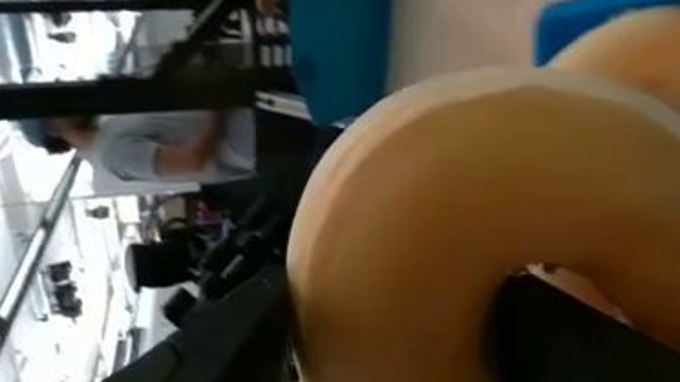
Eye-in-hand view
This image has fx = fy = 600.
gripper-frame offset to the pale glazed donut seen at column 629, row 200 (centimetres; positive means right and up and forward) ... [+3, +2, -2]
